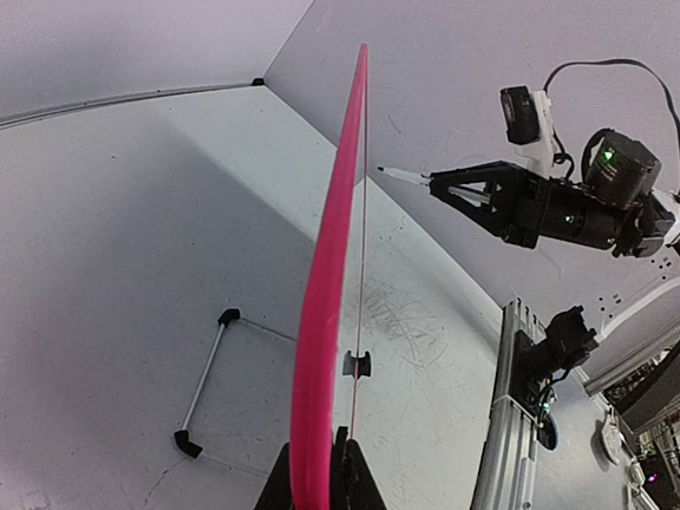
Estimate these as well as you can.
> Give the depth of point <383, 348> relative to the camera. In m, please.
0.498 m.
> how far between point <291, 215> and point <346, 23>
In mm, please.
About 456 mm.
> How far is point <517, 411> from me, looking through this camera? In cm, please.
Around 56.7 cm.
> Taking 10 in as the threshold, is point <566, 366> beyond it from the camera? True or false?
True
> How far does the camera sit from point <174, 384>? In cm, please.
Depth: 31.0 cm.
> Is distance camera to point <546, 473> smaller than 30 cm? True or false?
False
